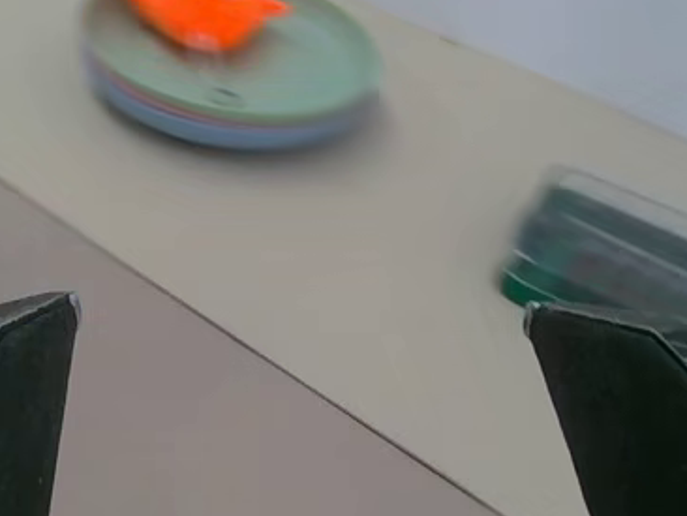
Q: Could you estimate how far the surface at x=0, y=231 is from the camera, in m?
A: 0.347
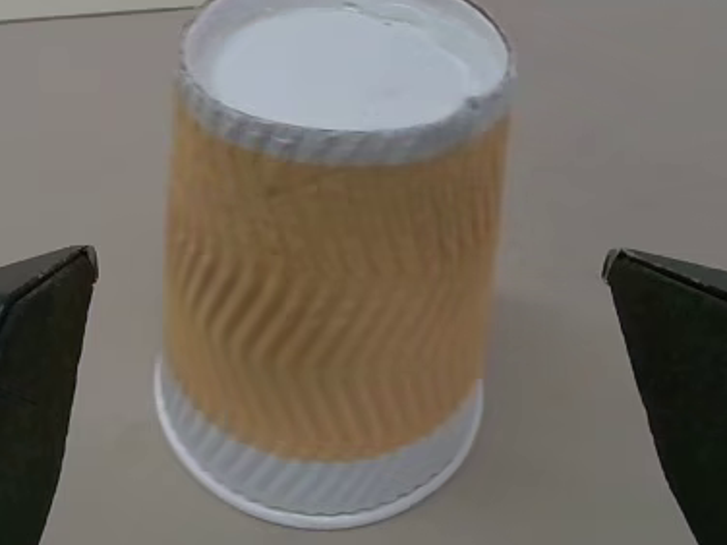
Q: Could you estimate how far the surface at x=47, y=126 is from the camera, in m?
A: 0.241
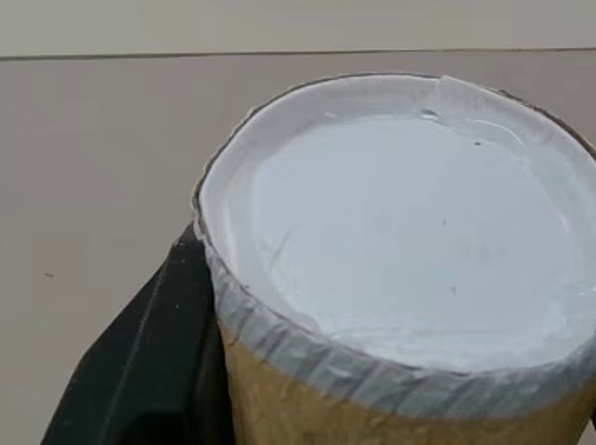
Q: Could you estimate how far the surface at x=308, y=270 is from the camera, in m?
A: 0.066
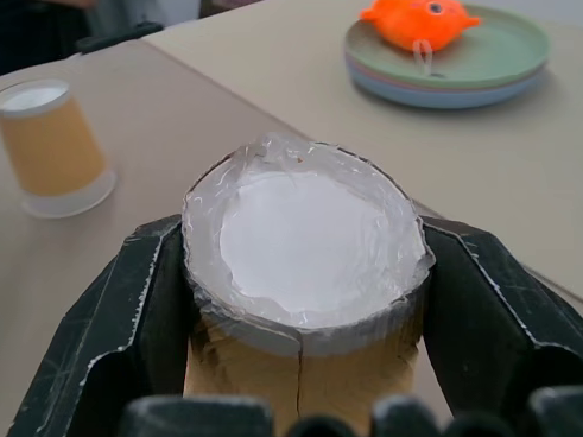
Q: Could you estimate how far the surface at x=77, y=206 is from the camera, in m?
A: 0.344
